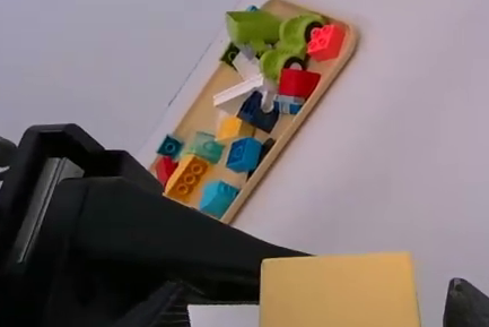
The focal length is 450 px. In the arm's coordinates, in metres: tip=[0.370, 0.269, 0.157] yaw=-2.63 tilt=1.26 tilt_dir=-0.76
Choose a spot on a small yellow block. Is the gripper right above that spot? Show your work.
Small yellow block: pixel (234, 127)
Where the gripper would land: (315, 306)
Gap right in the picture ≈ -0.272 m
Gap up in the picture ≈ 0.319 m
Picture right, in the arm's axes = (cos(yaw), sin(yaw)) = (cos(-2.63), sin(-2.63)) = (-0.872, -0.490)
Picture up, in the arm's axes = (-sin(yaw), cos(yaw)) = (0.490, -0.872)
Move = gap right * picture right + gap up * picture up = -0.272 * (-0.872, -0.490) + 0.319 * (0.490, -0.872) = (0.393, -0.145) m
Target = tip + move = (0.370, 0.269) + (0.393, -0.145) = (0.763, 0.124) m
Length of the move = sqrt(0.393^2 + (-0.145)^2) = 0.419 m
Lined up (within 0.02 m)? 0.419 >= 0.02, so no
